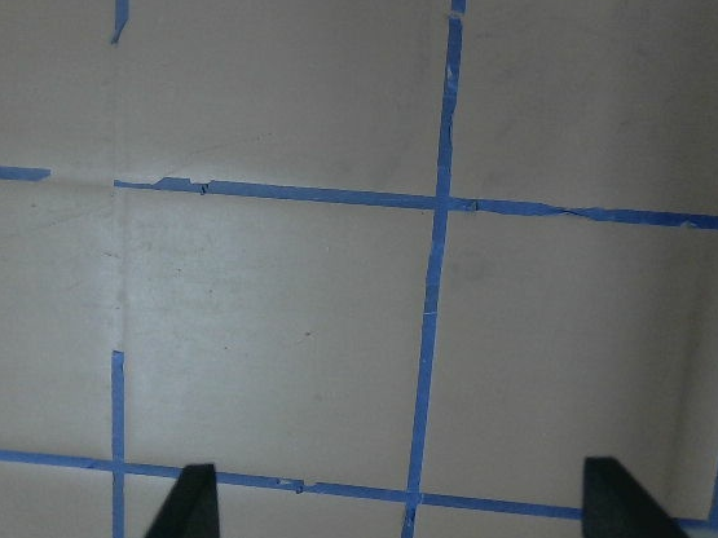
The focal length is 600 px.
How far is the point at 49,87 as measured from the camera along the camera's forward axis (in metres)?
0.447

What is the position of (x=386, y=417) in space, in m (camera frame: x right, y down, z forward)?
(0.021, 0.117, 0.480)

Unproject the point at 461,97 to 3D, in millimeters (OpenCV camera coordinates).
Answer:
(73, -123, 430)

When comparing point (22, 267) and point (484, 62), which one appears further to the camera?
point (22, 267)

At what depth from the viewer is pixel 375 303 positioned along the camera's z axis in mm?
463

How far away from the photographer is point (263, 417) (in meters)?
0.486

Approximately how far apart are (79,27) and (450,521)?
18.83 inches

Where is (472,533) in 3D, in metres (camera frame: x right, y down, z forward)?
(0.092, 0.215, 0.494)

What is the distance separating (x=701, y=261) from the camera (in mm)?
441

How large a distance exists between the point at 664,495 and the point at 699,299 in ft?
0.523

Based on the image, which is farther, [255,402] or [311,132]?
[255,402]

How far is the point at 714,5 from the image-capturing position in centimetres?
40.8

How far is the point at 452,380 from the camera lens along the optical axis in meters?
0.471

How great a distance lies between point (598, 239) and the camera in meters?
0.443

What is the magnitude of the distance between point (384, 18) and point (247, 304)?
0.235 meters

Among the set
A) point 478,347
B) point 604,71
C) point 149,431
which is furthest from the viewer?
point 149,431

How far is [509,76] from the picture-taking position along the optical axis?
16.74 inches

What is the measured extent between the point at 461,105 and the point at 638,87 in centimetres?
12.3

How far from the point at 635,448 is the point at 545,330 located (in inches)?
4.69

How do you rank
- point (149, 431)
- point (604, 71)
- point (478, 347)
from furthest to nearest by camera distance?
1. point (149, 431)
2. point (478, 347)
3. point (604, 71)

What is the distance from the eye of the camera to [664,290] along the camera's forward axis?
0.447m

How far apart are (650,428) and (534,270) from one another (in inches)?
6.07
